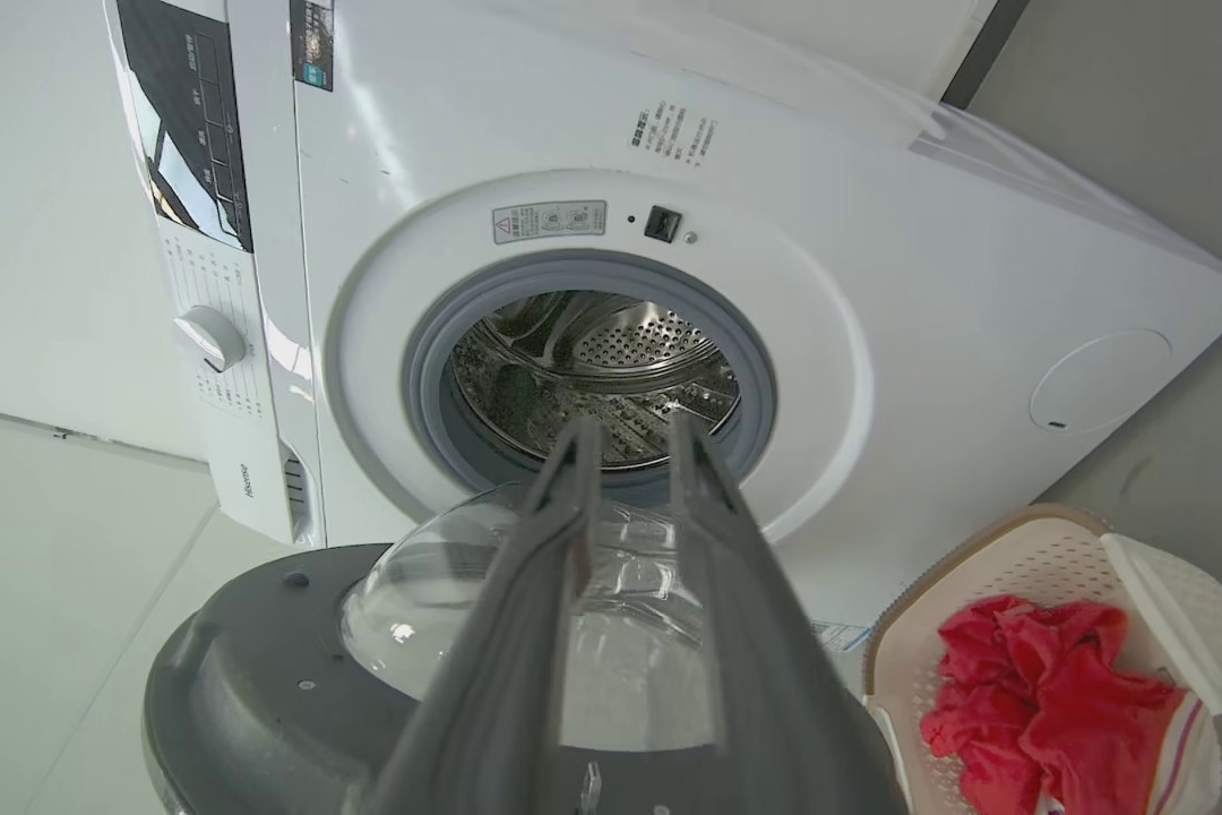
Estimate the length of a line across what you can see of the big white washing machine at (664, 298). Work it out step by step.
Real size ≈ 83.0 cm
Edges: (158, 227), (1178, 371)
Apparent size = √((1178 − 158)² + (371 − 227)²) = 1030 px
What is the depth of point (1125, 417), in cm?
48.7
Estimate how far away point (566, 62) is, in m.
0.315
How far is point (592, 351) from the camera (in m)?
0.945
